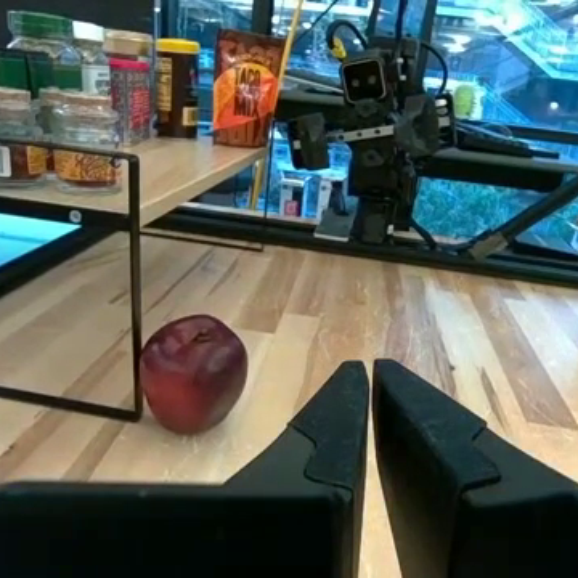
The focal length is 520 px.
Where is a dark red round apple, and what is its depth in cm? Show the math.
Pixel: (195, 352)
Opposite edges: (170, 323), (219, 422)
Size in the image = √((219 - 170)² + (422 - 323)²) = 110 px
True size ≈ 7.4 cm
Distance = focal length · true size / size in the image = 520 · 7.4 / 110 = 35.0 cm
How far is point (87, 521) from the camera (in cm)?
3.5
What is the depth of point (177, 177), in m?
0.422
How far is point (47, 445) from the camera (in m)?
0.332
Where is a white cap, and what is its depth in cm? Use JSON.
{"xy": [87, 31], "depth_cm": 44.8}
